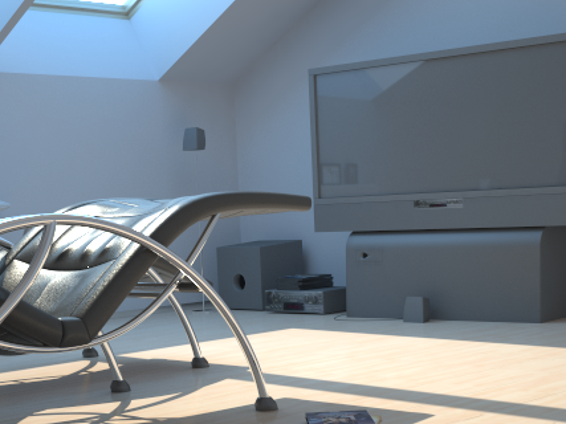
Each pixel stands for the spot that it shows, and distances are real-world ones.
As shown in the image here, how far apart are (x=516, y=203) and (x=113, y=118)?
265 cm

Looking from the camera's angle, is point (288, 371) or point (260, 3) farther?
point (260, 3)

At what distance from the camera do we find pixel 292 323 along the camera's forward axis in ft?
21.5

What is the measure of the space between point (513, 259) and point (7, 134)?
2.96 metres

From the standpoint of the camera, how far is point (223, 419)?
3657 millimetres

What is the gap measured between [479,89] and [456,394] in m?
2.68

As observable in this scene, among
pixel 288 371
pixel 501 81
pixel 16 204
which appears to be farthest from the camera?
pixel 16 204

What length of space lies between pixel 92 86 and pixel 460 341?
3.06m

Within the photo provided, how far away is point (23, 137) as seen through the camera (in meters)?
6.92

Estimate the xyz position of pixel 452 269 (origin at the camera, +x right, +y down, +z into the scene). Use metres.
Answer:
(0.91, 0.31, 6.36)

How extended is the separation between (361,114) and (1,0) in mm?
2074

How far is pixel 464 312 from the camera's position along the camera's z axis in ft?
20.7

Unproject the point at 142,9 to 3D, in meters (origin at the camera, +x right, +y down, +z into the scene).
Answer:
(-0.92, -1.31, 7.77)

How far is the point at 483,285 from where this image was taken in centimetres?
624

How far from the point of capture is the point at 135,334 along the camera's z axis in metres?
6.33

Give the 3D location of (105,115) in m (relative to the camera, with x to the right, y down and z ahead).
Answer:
(-1.11, -0.59, 7.37)

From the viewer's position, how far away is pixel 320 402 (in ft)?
12.8

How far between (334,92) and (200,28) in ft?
3.47

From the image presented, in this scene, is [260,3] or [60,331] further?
[260,3]

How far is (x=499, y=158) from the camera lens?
20.4ft

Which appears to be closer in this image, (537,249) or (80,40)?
(537,249)

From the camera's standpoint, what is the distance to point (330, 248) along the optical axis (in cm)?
763

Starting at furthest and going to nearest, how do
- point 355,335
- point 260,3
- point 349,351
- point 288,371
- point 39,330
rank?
point 260,3 → point 355,335 → point 349,351 → point 288,371 → point 39,330
